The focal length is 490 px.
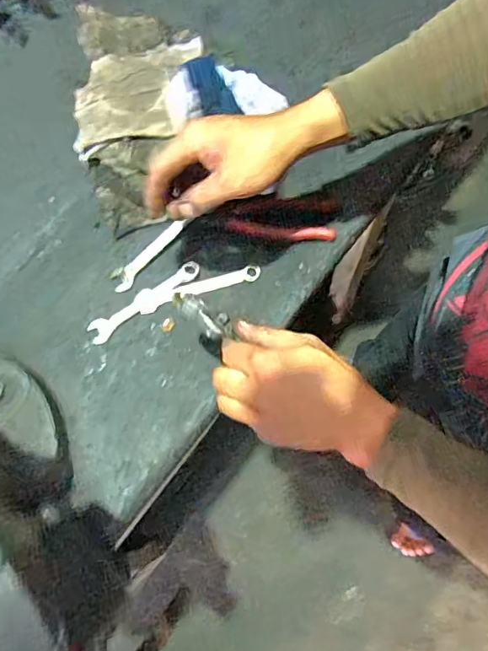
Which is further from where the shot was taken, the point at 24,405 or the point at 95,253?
the point at 95,253

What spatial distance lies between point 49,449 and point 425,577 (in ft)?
3.796

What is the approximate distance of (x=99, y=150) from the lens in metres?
0.604

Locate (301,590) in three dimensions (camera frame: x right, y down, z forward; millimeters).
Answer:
(155, 697, 1303)

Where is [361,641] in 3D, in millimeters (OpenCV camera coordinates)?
(307, 810, 1258)

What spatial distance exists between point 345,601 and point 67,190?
1210 mm

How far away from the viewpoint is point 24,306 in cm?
59.7

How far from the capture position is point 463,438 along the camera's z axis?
0.368 m

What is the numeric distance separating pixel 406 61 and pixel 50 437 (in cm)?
49.3

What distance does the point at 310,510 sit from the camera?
4.469ft

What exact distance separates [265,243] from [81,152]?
0.247 m

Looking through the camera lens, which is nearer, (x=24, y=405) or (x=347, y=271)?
(x=24, y=405)

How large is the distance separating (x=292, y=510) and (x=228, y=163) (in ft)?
3.802

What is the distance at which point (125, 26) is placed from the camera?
26.84 inches

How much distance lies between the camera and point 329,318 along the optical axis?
2.057ft

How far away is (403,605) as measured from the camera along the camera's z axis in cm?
127.3

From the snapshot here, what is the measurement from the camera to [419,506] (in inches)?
13.76

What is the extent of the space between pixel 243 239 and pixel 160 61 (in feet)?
0.842

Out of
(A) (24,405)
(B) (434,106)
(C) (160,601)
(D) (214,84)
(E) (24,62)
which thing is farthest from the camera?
(C) (160,601)

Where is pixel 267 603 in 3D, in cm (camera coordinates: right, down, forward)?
(6.6, 71.9, 129.2)

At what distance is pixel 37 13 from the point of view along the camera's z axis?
2.342ft

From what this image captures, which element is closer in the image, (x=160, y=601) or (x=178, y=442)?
(x=178, y=442)

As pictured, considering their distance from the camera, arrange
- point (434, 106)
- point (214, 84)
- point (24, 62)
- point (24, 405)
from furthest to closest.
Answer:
1. point (24, 62)
2. point (214, 84)
3. point (24, 405)
4. point (434, 106)
